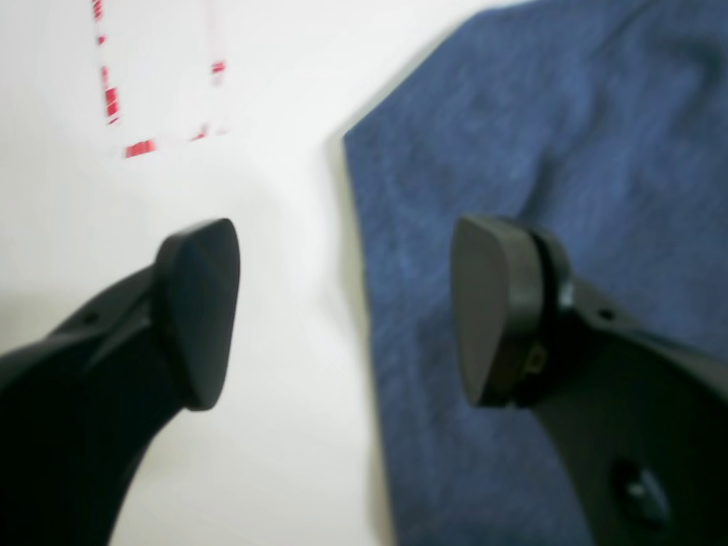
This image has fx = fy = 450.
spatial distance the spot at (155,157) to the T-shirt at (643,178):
0.261 metres.
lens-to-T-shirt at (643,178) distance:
0.208 metres.
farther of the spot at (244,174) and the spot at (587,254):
The spot at (244,174).
